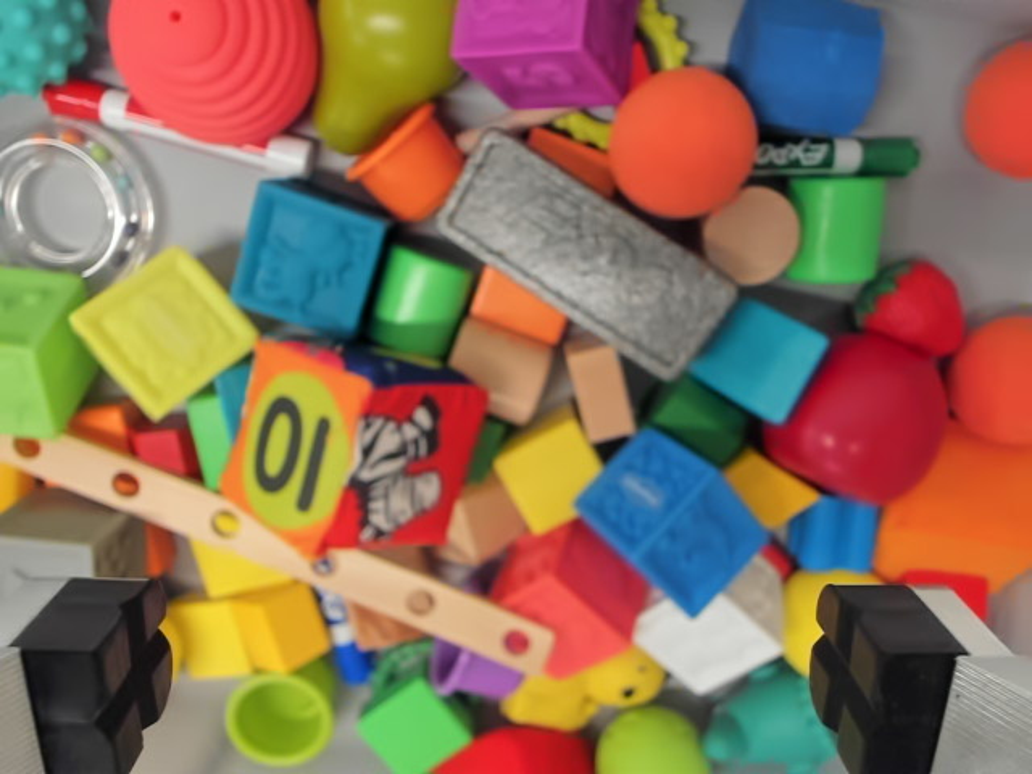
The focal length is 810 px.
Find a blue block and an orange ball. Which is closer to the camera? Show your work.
Blue block: pixel (661, 503), depth ≈ 35.5 cm
Orange ball: pixel (686, 136), depth ≈ 32.2 cm
Compare the depths: 32.2 < 35.5
Answer: orange ball
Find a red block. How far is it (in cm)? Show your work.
Pixel: (565, 579)
Opposite edges: (528, 535), (615, 653)
Span in the image = √((615 - 528)² + (653 - 535)²) = 147 px
Physical span ≈ 7.3 cm
Depth = focal length × physical span / span in the image = 810 × 7.3 / 147 = 40.2 cm
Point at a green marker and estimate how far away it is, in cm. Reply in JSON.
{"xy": [790, 157], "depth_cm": 38.0}
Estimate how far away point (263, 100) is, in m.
0.332
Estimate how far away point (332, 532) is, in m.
0.316
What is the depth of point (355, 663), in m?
0.445
